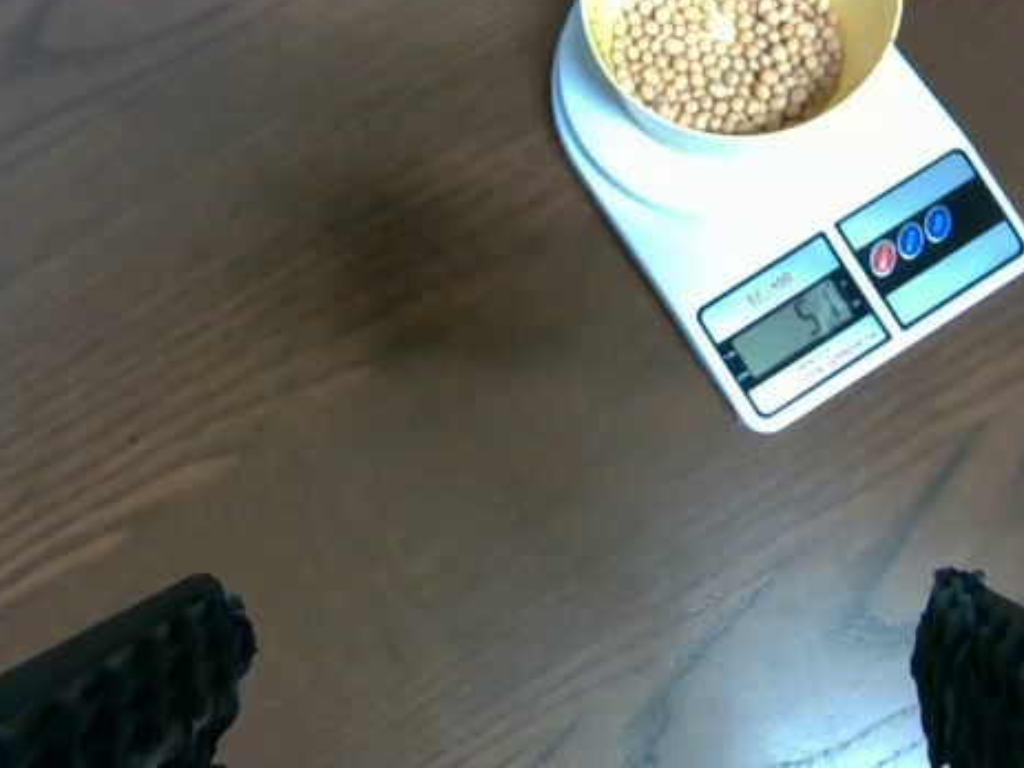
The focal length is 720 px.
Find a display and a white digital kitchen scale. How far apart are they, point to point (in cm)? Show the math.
Display: at (799, 324), depth: about 31.1 cm
White digital kitchen scale: at (814, 255), depth: about 31.2 cm
Gap in the image plane: about 3.1 cm
Depth gap = 31.2 - 31.1 = 0.1 cm
Total distance = sqrt(gap in the image plane^2 + depth gap^2) = sqrt(3.1^2 + 0.1^2) = 3.1 cm
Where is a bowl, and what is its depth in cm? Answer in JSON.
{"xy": [863, 23], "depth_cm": 28.6}
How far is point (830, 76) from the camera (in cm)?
29.7
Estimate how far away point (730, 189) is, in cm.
31.0
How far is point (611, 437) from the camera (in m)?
0.323
